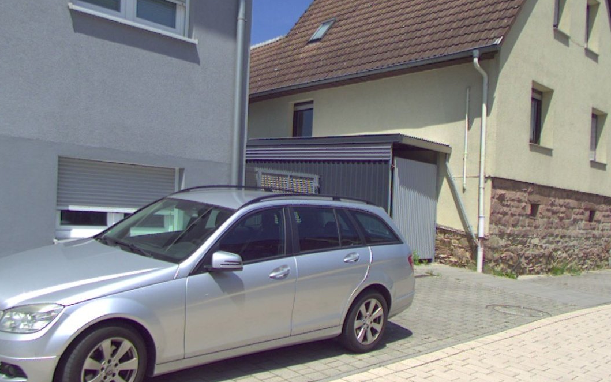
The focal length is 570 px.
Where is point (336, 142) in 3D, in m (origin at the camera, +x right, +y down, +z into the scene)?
(0.63, -1.01, 12.84)

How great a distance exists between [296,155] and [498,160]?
4285mm

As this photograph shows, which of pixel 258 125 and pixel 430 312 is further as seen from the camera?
pixel 258 125

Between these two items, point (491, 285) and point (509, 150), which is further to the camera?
point (509, 150)

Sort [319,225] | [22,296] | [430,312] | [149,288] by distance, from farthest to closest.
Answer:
[430,312] > [319,225] > [149,288] > [22,296]

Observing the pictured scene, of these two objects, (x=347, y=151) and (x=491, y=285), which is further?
(x=347, y=151)

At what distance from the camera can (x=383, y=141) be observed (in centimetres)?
1200

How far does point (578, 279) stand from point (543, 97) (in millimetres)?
4304

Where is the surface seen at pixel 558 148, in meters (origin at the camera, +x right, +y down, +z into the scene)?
(5.96, -0.95, 14.73)

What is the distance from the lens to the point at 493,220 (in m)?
12.5

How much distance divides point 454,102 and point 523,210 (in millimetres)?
2765

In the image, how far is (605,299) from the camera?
9.99 meters

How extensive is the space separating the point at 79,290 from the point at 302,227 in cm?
296

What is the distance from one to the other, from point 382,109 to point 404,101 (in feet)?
2.08

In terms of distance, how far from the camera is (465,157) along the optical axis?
1297 centimetres

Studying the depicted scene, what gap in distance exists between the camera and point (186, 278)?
13.4 feet

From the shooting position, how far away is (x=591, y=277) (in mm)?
14184

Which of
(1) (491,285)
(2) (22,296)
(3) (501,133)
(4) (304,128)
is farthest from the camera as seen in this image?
(4) (304,128)

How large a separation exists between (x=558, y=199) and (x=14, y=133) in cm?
1311

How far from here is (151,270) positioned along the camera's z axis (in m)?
3.91

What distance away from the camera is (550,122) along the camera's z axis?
14.7m

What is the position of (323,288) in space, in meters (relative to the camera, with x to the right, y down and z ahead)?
(0.14, 0.81, 5.01)

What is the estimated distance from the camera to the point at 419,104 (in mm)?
13792
